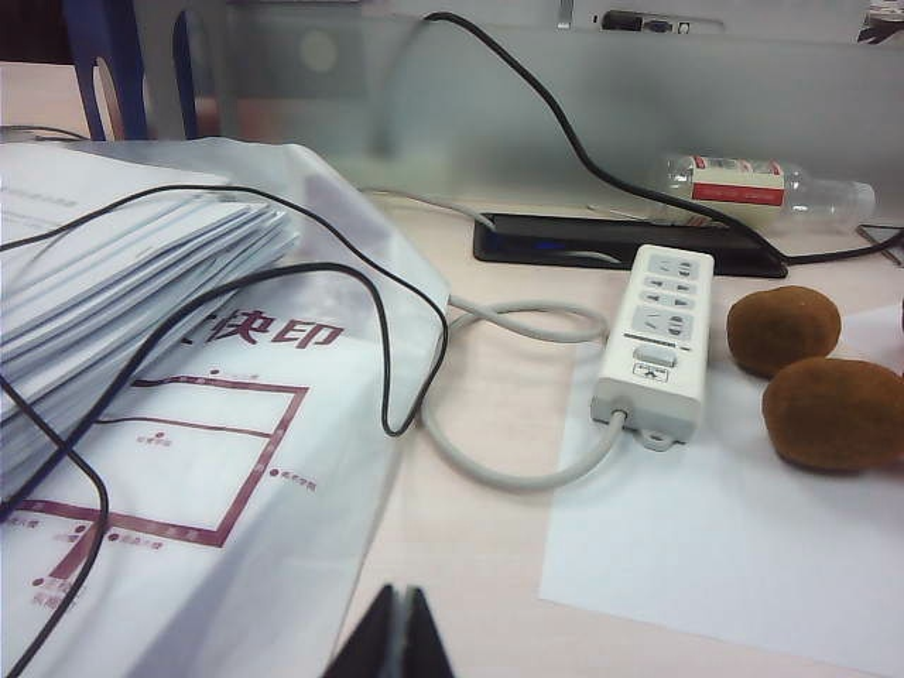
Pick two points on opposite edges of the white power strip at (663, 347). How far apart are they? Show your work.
Physical size ≈ 5.4 cm
Edge pixels: (609, 336), (706, 357)
Apparent size = √((706 − 609)² + (357 − 336)²) = 99 px
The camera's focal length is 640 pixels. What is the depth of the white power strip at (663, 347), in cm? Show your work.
Distance from the camera = focal length × physical size / apparent size = 640 × 5.4 / 99 = 34.9 cm
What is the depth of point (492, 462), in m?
0.333
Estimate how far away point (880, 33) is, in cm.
71.1
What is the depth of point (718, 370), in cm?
41.4
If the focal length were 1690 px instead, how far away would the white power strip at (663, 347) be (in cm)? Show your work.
Distance from the camera = focal length × physical size / apparent size = 1690 × 5.4 / 99 = 92.2 cm
